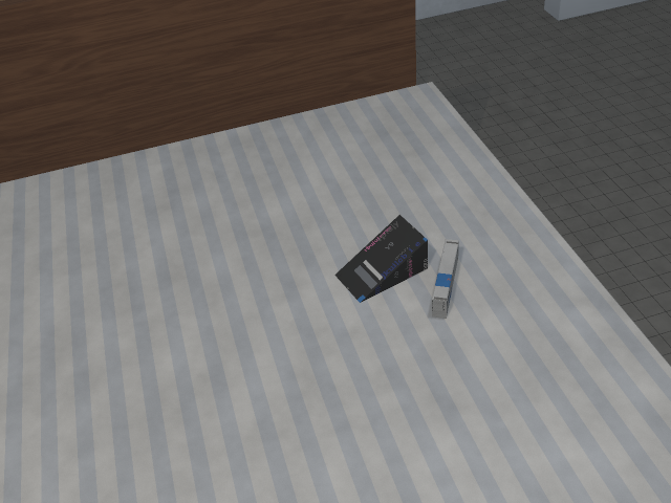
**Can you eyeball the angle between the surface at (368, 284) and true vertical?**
64°

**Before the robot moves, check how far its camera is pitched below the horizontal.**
42°

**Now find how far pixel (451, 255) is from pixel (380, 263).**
7.9 centimetres

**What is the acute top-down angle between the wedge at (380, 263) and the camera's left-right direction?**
31°

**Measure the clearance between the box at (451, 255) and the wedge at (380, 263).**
1.6 centimetres

